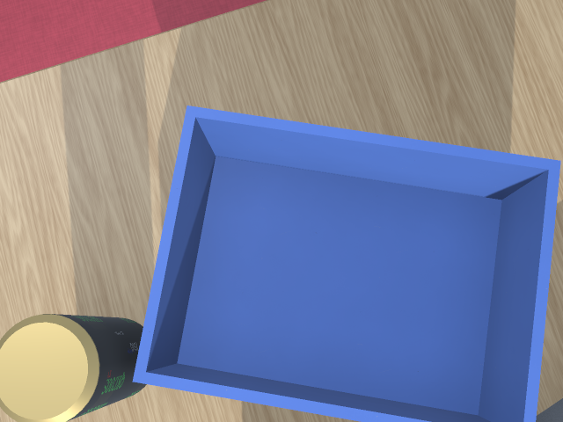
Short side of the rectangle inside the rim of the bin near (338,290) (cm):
14.2
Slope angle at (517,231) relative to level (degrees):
90
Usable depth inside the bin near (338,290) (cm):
8.7
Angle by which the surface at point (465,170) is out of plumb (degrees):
0
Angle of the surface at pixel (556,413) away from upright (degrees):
0
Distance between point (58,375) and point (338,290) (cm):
19.4
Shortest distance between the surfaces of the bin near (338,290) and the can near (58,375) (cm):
0.8
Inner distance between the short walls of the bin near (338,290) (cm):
19.8
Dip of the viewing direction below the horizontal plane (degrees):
80
